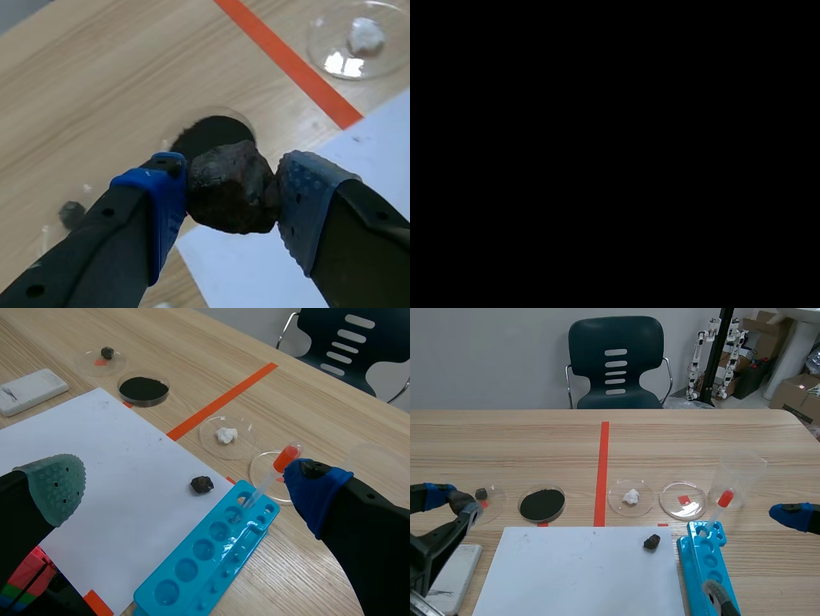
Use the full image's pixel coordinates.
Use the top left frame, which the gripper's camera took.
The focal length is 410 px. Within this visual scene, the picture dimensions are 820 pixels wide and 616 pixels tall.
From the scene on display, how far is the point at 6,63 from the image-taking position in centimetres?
49.8

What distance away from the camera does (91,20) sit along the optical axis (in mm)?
493

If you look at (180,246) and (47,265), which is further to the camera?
(180,246)

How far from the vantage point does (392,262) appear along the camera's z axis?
0.09 metres

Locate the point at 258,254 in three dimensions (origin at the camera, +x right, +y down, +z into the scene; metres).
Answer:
(0.039, 0.072, 0.295)

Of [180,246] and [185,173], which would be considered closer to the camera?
[185,173]

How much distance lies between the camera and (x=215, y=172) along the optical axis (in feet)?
0.45

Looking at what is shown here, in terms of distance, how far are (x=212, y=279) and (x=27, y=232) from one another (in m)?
0.18

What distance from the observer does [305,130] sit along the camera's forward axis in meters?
0.34

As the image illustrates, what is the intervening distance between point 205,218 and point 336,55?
0.27 metres

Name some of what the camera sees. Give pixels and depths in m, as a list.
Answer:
- mineral (231, 192): 0.137 m

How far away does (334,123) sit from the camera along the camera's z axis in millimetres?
334

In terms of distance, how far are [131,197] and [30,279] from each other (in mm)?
38

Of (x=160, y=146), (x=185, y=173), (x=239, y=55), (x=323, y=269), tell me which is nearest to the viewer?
(x=323, y=269)

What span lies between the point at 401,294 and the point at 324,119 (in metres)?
0.26

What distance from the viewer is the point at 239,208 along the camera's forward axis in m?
0.14

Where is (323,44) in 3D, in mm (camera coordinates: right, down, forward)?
(107, -98, 377)

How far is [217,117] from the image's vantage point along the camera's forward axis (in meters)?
0.36
